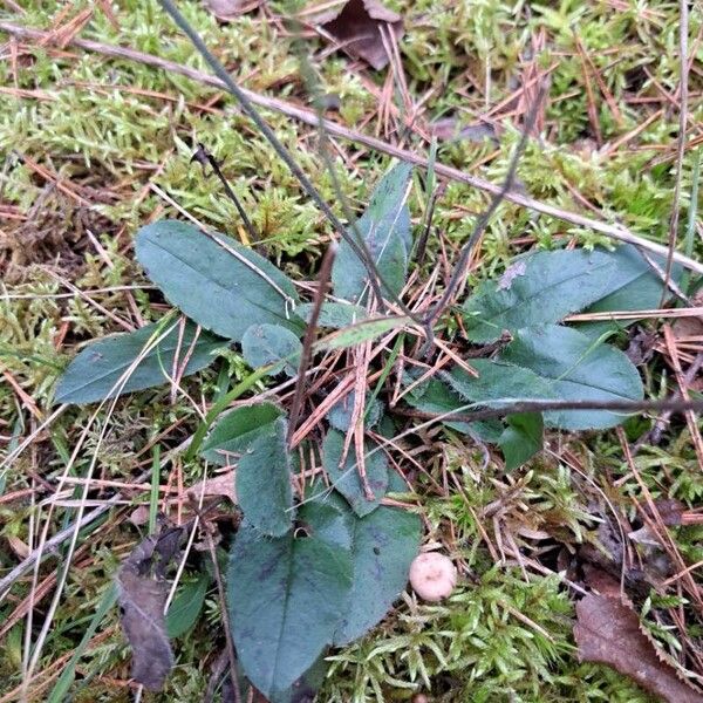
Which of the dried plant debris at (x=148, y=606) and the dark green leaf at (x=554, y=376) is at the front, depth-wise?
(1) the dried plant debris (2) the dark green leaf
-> 1
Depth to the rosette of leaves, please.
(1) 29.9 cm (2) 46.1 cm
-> 1
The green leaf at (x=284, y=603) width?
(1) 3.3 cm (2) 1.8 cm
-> 1
